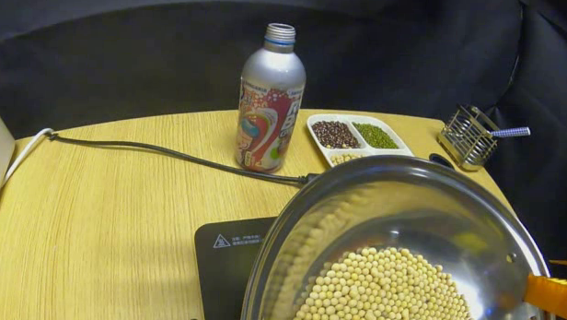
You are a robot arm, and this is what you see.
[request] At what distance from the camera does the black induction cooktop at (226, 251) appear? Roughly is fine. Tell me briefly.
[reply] Close to 204 millimetres.
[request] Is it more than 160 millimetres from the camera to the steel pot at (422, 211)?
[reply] yes
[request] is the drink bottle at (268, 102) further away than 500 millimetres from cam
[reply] no
